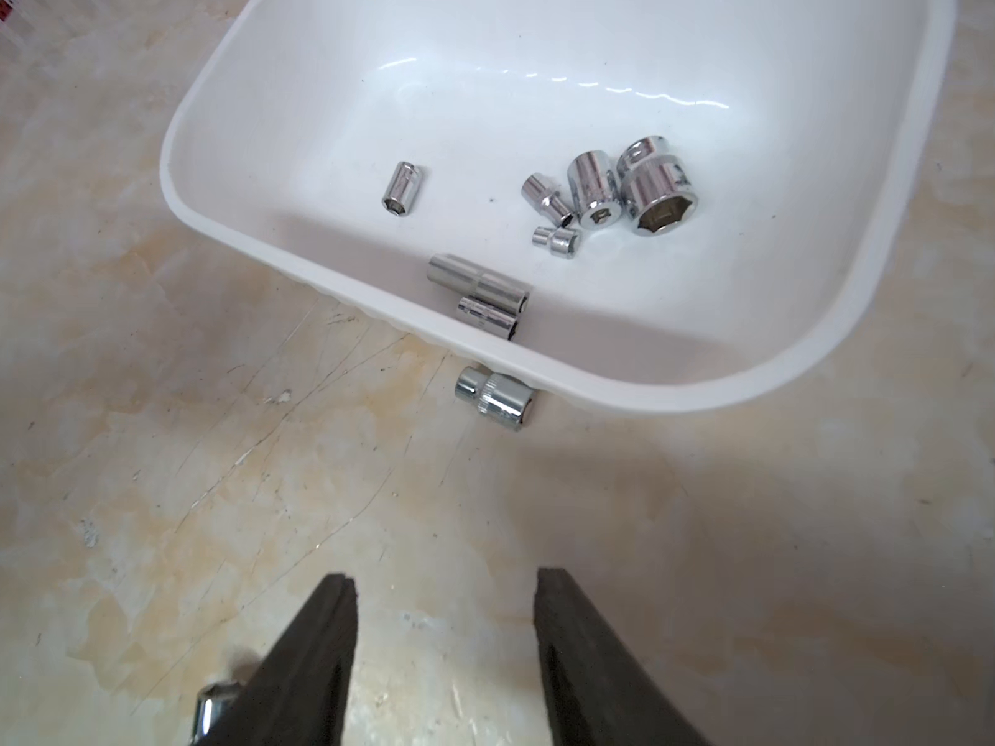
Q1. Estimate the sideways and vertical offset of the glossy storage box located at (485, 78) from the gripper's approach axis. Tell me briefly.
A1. Move 2.3 centimetres right and 11.7 centimetres up.

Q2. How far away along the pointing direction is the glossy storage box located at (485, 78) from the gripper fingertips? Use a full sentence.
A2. The fingertips would draw level with the glossy storage box located at (485, 78) after a forward move of 20.2 centimetres.

